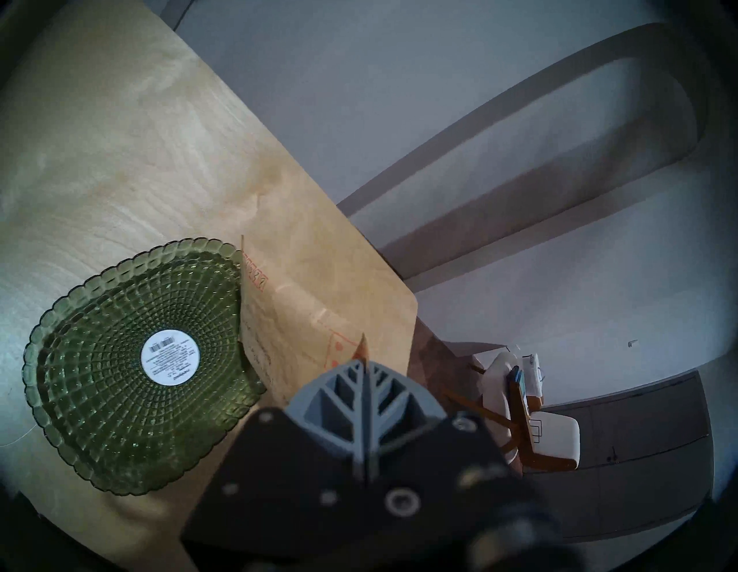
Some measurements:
(1) How far away does the spot at (624, 327) sit from the point where this was shot? A rough figure will do. Reply in plain English.
Solution: Depth: 1.9 m.
(2) How far away does the spot at (336, 27) sit from the point where this was shot? A rough figure will do. Reply in plain English.
Solution: Depth: 1.0 m.
(3) How far away does the spot at (505, 129) sit from the point where this was shot? A rough figure will do. Reply in plain English.
Solution: Depth: 1.2 m.
(4) How far away does the spot at (512, 308) sit from the point where this was shot? A rough figure will do. Reply in plain English.
Solution: Depth: 1.8 m.
(5) How far away does the spot at (612, 263) sit from the point where this was shot? A rough figure will do. Reply in plain English.
Solution: Depth: 1.4 m.
(6) How far away does the spot at (326, 188) sit from the point where this was shot? A rough figure will do. Reply in plain English.
Solution: Depth: 1.5 m.
